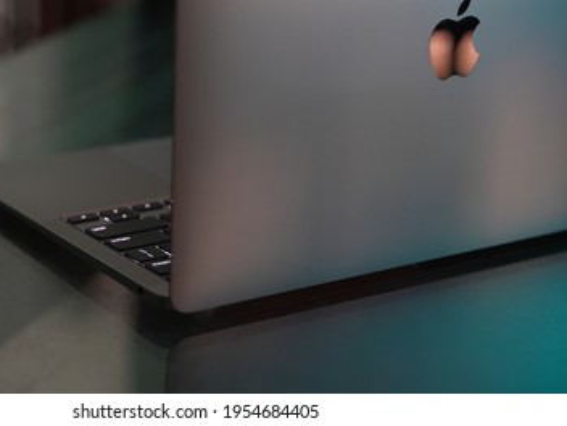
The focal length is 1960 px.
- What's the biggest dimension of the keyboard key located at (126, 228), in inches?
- 1.7 inches.
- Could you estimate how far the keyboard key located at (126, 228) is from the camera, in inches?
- 41.4 inches.
